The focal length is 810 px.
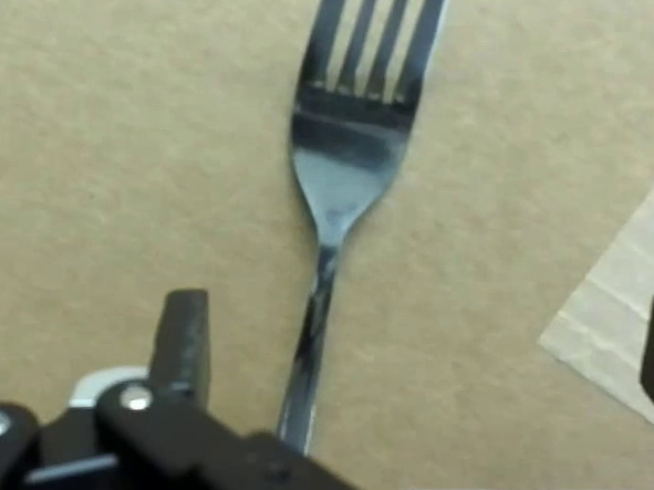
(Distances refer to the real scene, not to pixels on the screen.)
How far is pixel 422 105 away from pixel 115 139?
66mm

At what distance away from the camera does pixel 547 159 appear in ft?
0.603

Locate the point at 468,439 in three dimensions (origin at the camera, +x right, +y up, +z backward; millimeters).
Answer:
(33, -46, -194)

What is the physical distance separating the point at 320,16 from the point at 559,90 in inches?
2.19

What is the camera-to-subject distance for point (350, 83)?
171 millimetres

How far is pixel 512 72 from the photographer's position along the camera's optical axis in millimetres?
179

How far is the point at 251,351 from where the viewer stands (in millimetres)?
183

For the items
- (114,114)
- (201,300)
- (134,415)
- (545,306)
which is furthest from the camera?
(545,306)

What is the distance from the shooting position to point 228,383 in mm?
183

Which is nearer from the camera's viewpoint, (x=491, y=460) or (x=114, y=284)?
(x=114, y=284)

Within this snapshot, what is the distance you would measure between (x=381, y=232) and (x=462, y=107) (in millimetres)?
32

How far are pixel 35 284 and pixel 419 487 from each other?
0.330 feet

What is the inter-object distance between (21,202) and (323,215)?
6.5 cm

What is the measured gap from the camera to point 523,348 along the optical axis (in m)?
0.192

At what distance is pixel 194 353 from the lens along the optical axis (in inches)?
5.18

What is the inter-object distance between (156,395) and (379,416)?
0.279 ft

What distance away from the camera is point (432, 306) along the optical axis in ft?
0.612

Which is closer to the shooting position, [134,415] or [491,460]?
[134,415]

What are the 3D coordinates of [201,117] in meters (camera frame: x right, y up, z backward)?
(-0.027, 0.027, -0.172)

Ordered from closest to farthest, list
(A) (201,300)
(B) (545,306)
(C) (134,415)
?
1. (C) (134,415)
2. (A) (201,300)
3. (B) (545,306)

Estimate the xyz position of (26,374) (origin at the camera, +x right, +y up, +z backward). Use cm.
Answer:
(-6.7, -2.9, -17.7)

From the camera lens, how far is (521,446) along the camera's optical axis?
0.196 m

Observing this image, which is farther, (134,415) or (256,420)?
(256,420)
